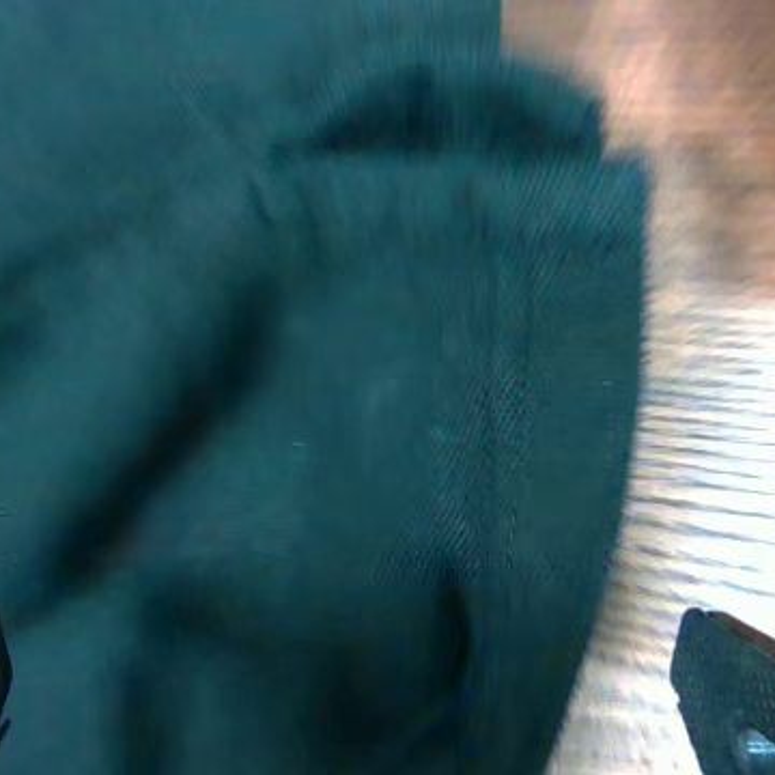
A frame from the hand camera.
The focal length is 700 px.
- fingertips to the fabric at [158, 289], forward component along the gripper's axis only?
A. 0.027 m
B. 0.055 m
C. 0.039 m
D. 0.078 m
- B. 0.055 m
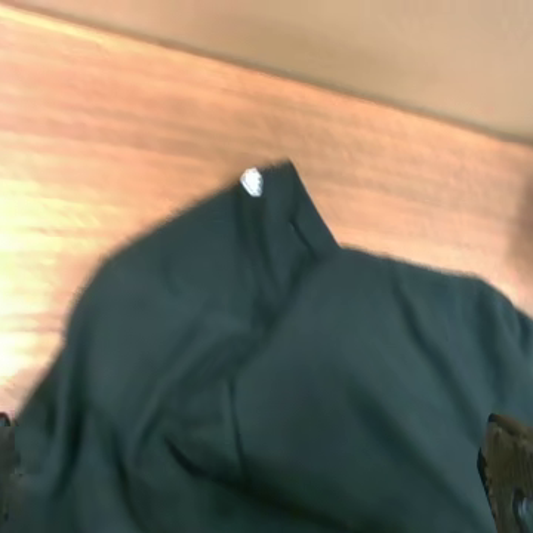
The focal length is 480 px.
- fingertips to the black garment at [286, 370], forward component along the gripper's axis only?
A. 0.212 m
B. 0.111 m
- A. 0.212 m
